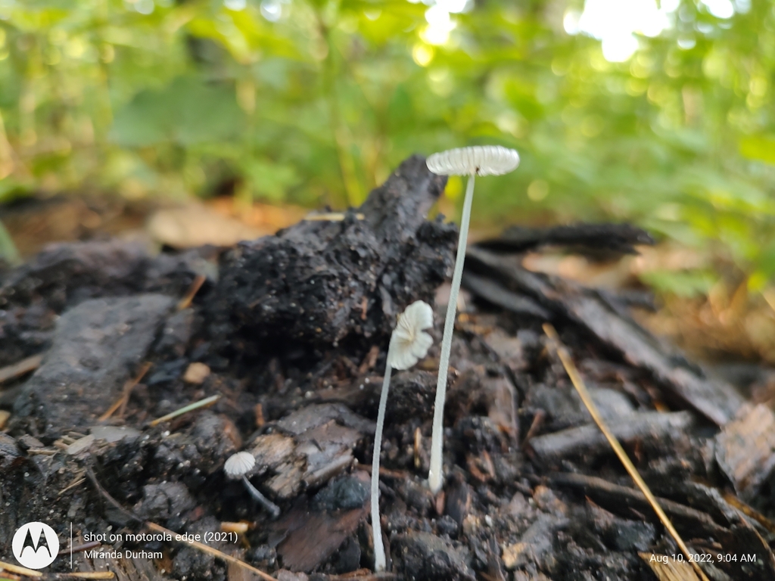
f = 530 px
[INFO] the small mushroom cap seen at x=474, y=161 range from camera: 7 centimetres.
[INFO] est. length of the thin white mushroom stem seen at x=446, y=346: 5 centimetres.
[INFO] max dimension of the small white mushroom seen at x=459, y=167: 5 centimetres.
